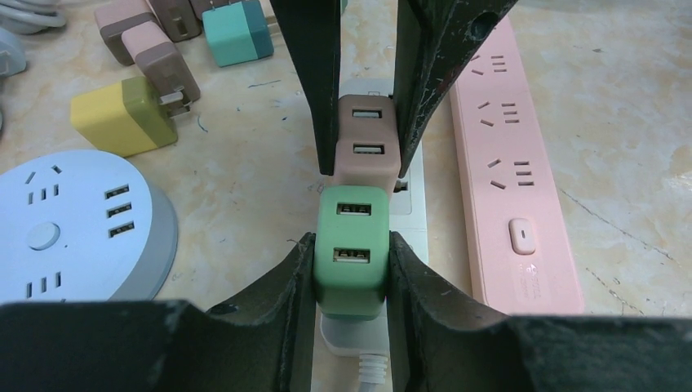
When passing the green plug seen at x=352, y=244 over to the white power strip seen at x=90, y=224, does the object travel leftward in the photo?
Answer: Yes.
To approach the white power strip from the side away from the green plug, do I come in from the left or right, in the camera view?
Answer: Left.
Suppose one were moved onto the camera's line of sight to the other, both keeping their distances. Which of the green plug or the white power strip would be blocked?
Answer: The white power strip.
